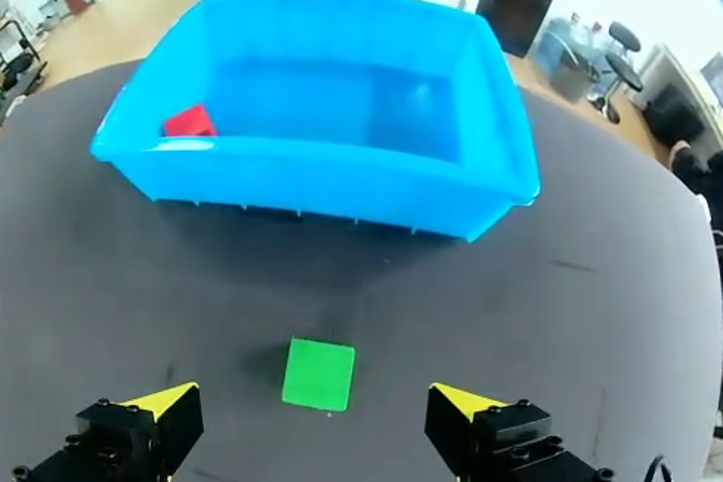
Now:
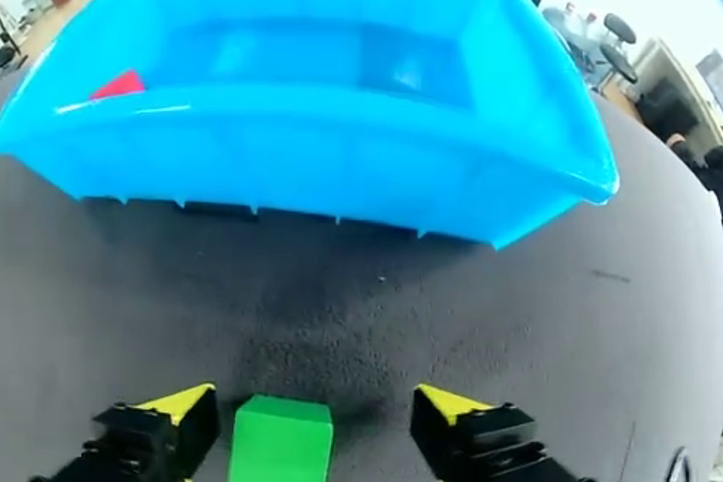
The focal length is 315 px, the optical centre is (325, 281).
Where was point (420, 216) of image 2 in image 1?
[412, 219]
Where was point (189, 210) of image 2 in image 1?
[249, 212]
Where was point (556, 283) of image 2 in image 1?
[521, 269]
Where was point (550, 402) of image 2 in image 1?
[519, 361]
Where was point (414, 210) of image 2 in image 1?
[407, 215]
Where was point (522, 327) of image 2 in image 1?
[492, 300]
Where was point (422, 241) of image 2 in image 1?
[414, 236]
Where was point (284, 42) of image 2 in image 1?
[312, 82]
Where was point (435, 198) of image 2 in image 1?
[419, 207]
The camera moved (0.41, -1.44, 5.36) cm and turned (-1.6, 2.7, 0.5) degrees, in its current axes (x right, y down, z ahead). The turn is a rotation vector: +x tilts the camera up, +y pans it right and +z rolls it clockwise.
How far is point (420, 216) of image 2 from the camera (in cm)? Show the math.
Same point in image 1: (412, 219)
Lens distortion: small
Without the rotation = (412, 219) rotated by (1.6, -2.7, -0.5) degrees = (396, 210)
Disparity in x = 396 − 420 = -24 px
Pixels from centre = 396 − 325 = 71 px
Depth = (focal length × move right − pixels from centre × move ahead) ÷ disparity = (315 × 0.41 − 71 × 5.36) ÷ (-24) = (129.15 − 380.56) ÷ (-24) = -251.41 ÷ (-24) = 10.5 cm
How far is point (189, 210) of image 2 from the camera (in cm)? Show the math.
Same point in image 1: (249, 212)
Lens distortion: too large to triangulate
Estimated depth ≈ 12.8 cm
